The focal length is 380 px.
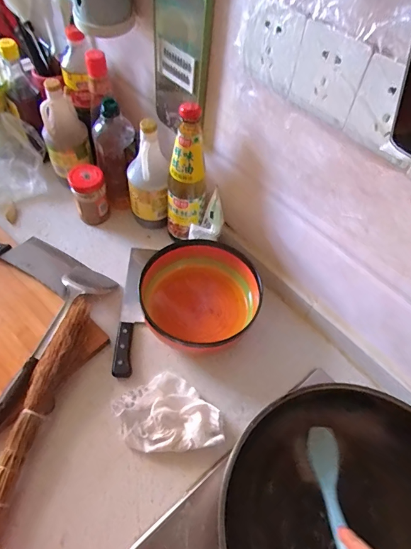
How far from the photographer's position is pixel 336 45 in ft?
1.375

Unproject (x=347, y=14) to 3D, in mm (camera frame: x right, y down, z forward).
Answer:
(142, -260, 400)

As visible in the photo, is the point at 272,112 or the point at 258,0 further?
the point at 272,112

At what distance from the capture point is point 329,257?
595 millimetres

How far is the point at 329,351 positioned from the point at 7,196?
0.707 metres

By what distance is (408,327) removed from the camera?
21.63 inches

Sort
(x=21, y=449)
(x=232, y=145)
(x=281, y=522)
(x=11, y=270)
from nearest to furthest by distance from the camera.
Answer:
(x=281, y=522)
(x=21, y=449)
(x=232, y=145)
(x=11, y=270)

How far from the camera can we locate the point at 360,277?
22.39 inches

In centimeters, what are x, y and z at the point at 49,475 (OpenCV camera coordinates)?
(-22.3, 28.7, 52.7)

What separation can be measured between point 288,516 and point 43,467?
34.5cm

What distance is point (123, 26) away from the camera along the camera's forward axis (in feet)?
2.089

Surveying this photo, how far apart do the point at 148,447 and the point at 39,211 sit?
542 millimetres

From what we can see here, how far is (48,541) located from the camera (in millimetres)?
479

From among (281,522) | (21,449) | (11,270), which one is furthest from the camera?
(11,270)

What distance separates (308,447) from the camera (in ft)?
1.628

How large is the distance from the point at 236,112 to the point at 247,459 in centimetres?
49.3

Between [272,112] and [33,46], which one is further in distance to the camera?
[33,46]

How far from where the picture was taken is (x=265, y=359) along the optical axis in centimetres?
65.1

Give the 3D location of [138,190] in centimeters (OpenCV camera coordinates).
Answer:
(-12.4, -15.4, 71.4)

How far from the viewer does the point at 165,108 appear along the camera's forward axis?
69.3 cm

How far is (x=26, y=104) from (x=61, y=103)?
0.168m

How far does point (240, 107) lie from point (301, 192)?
0.154m

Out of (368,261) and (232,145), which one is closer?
(368,261)
